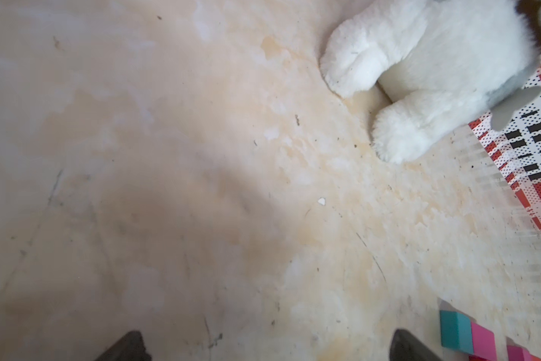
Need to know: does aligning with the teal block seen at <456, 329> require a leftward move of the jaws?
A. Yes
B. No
B
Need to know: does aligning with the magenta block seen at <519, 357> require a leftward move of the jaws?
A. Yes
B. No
B
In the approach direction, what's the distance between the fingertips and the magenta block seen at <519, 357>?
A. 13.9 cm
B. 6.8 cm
A
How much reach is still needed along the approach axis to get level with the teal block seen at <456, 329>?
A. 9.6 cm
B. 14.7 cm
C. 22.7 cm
A
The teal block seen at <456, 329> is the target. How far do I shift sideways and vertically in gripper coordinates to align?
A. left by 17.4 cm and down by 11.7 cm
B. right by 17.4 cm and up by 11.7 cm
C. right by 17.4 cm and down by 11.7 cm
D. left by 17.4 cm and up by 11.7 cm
C
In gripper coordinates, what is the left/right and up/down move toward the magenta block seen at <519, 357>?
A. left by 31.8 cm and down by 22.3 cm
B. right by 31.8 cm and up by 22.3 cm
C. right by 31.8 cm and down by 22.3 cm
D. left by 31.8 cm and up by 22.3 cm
C
